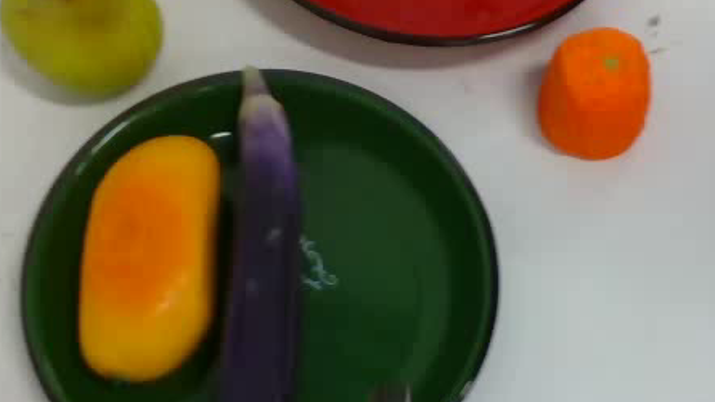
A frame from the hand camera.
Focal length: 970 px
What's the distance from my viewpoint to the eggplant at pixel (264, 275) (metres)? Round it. 0.45 m
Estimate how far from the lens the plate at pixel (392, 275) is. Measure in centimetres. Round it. 49 cm
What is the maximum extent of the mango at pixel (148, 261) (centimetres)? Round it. 12 cm
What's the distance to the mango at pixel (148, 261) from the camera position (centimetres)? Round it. 44 cm
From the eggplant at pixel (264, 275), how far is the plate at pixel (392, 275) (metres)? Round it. 0.07 m
